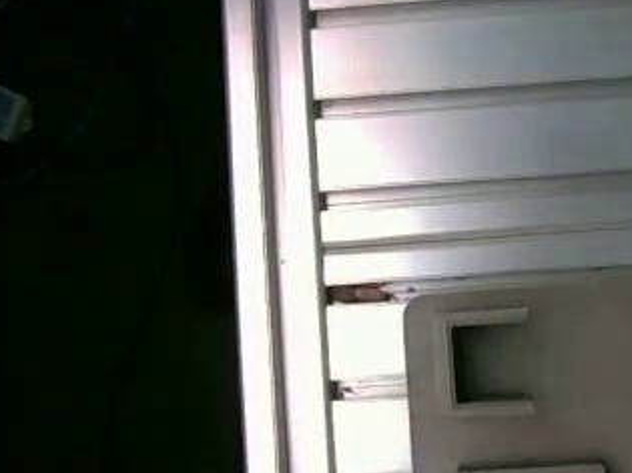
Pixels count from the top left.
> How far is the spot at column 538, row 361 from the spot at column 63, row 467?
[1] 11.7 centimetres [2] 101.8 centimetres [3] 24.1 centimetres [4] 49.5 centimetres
2
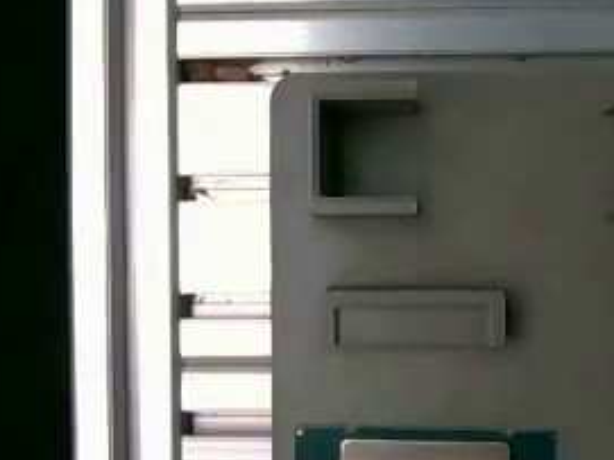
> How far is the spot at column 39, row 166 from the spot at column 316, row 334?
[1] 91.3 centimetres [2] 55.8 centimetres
1
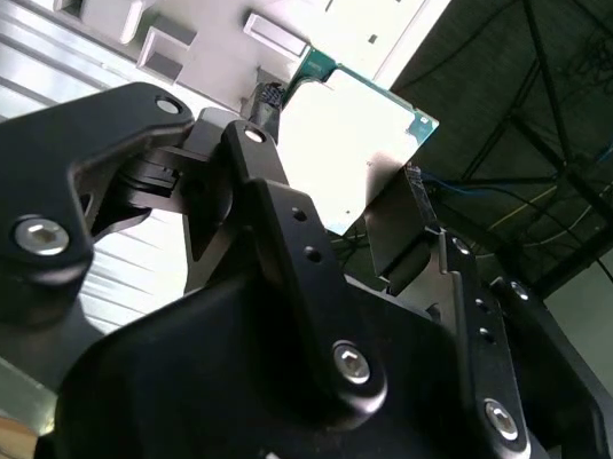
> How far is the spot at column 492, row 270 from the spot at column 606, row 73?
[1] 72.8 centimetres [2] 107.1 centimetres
1
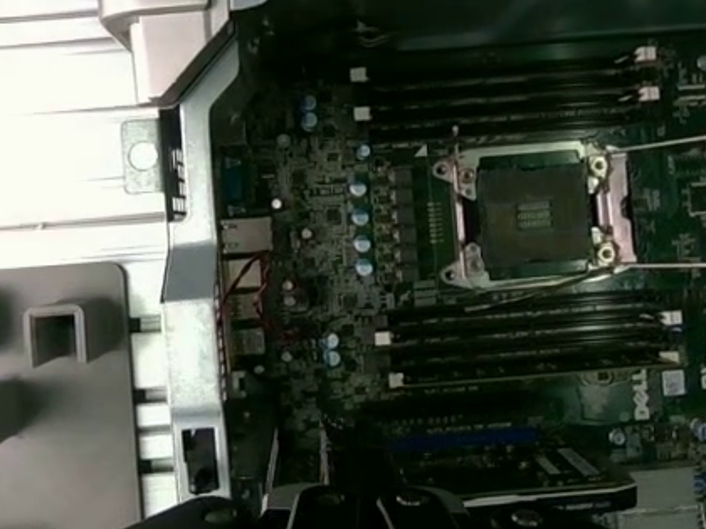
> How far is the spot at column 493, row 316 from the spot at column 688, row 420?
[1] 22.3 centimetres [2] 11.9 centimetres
2
